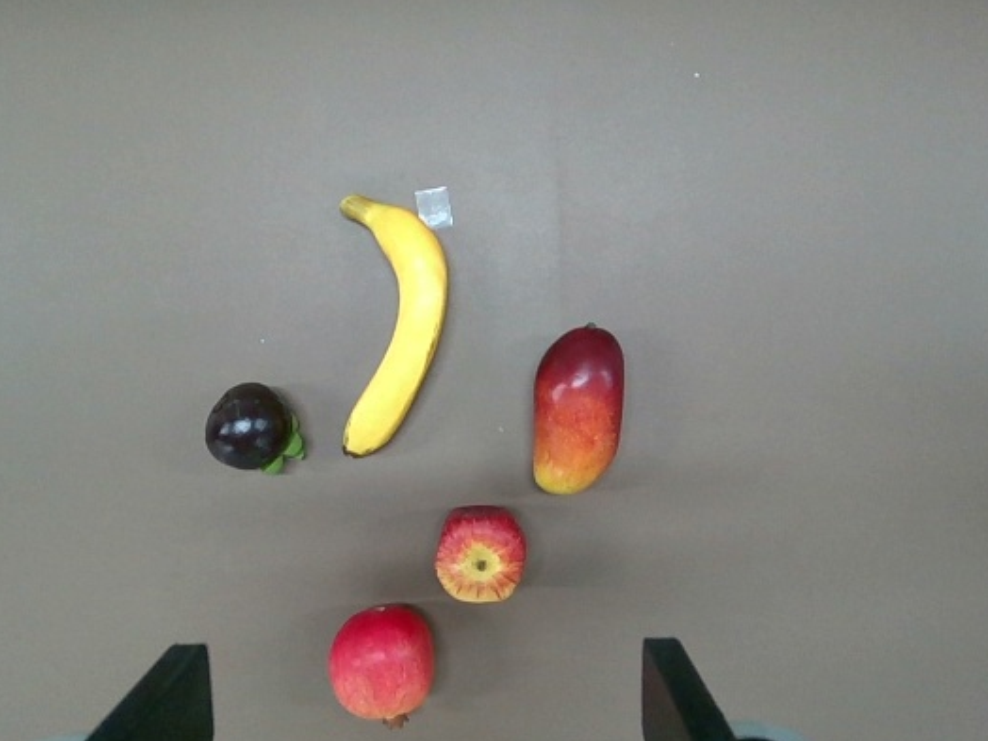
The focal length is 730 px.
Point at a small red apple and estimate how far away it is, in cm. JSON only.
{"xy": [481, 543], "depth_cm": 50.2}
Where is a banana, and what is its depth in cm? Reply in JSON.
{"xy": [415, 255], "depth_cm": 51.0}
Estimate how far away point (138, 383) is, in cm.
55.9
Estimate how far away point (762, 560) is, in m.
0.56
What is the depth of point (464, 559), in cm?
50.1
